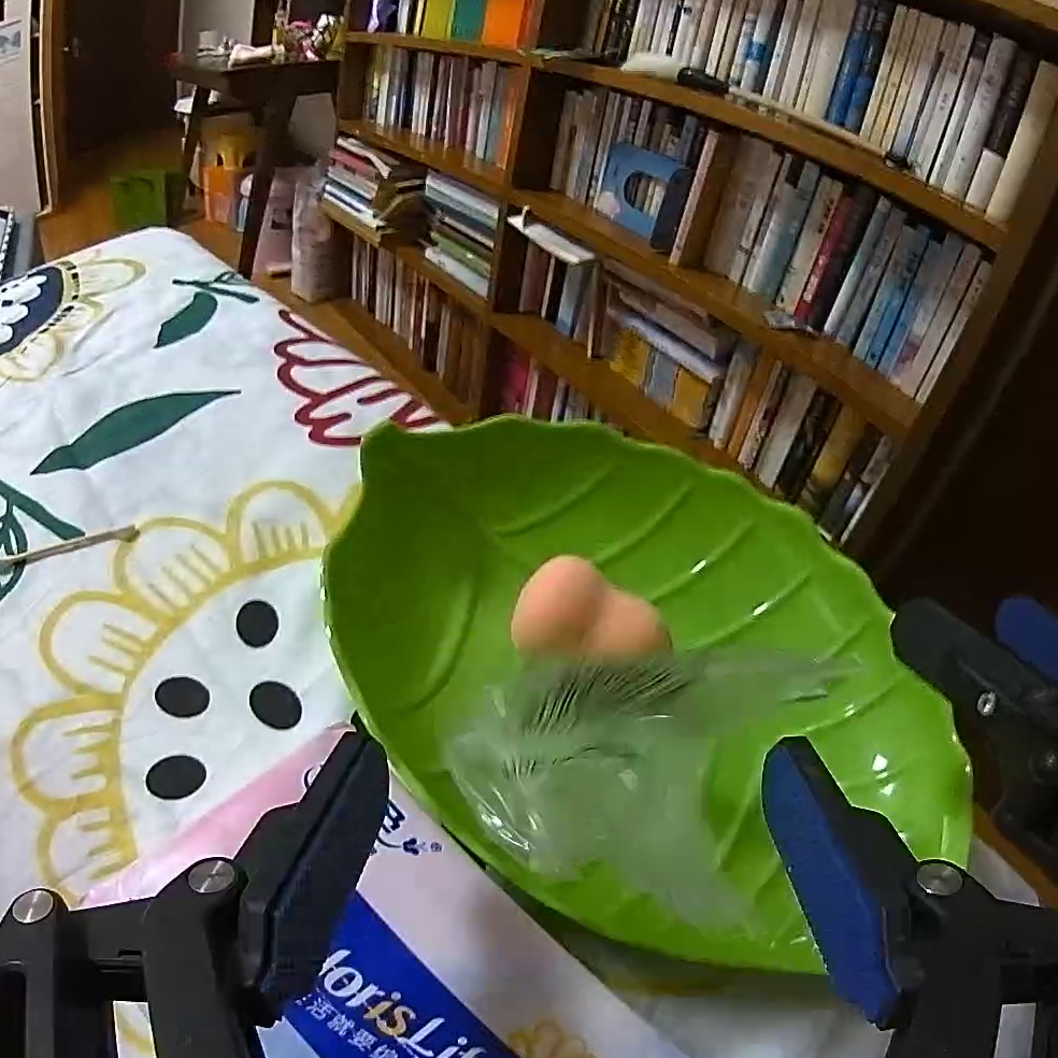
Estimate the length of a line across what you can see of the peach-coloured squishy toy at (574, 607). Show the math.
True span ~ 4.7 cm
Endpoints: (516, 602), (659, 615)
Apparent span = sqrt((659 - 516)**2 + (615 - 602)**2) = 144 px
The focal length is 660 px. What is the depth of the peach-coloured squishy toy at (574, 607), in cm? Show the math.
Distance from the camera = focal length * true span / apparent span = 660 * 4.7 / 144 = 21.5 cm
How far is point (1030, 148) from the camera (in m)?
0.466
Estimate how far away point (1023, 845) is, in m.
0.096
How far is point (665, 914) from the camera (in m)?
0.168
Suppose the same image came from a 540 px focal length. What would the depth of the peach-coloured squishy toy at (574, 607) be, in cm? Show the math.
Distance from the camera = focal length * true span / apparent span = 540 * 4.7 / 144 = 17.6 cm
